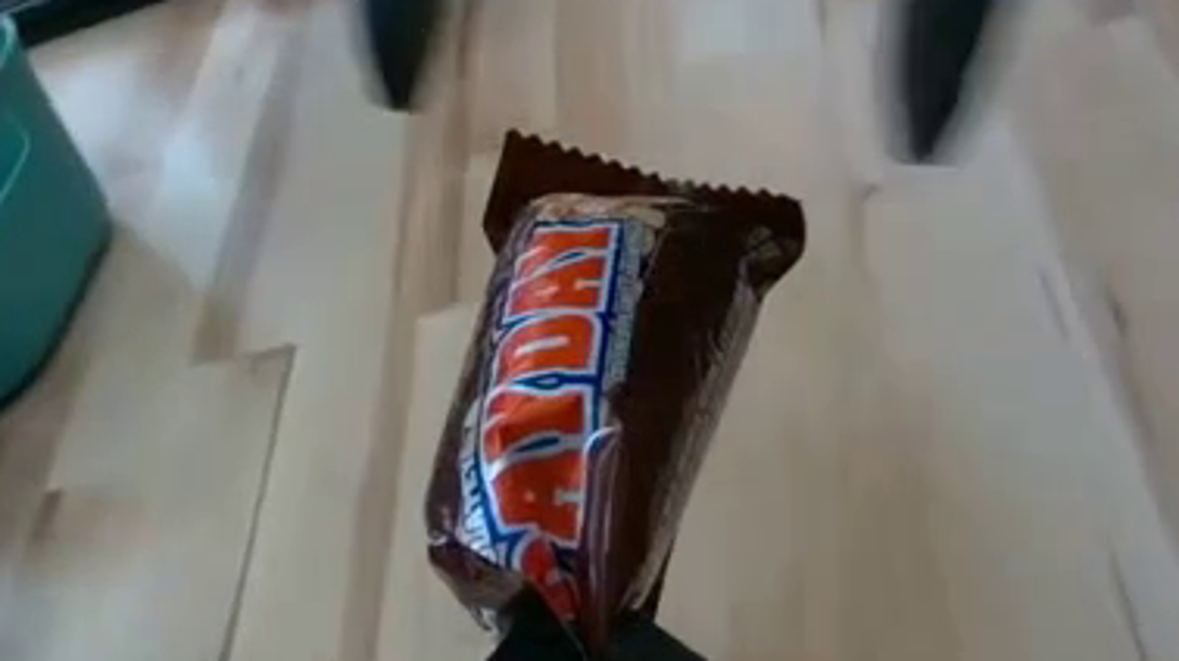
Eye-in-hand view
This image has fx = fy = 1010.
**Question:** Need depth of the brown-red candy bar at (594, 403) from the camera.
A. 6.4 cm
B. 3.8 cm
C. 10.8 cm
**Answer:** C

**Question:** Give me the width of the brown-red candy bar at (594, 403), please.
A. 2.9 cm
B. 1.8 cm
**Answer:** A

